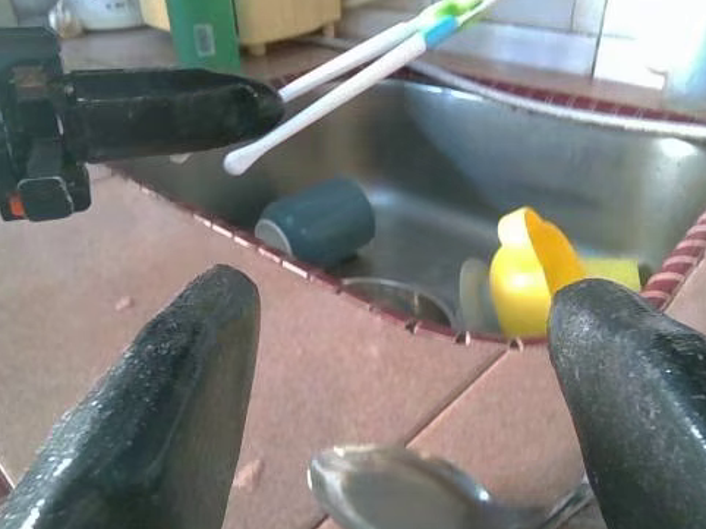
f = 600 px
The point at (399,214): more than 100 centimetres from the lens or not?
no
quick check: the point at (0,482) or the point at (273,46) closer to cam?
the point at (0,482)
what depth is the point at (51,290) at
28.3 centimetres
